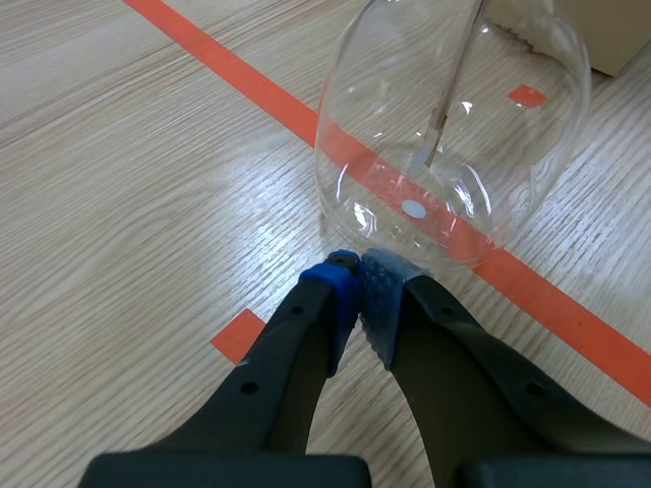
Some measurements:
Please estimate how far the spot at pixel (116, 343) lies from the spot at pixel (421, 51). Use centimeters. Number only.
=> 24.1
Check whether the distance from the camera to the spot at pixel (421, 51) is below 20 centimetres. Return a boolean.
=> false
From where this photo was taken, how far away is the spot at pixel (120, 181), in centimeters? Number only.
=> 19.9
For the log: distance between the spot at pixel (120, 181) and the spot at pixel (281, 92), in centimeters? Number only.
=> 10.3
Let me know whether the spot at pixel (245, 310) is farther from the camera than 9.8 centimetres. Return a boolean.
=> true
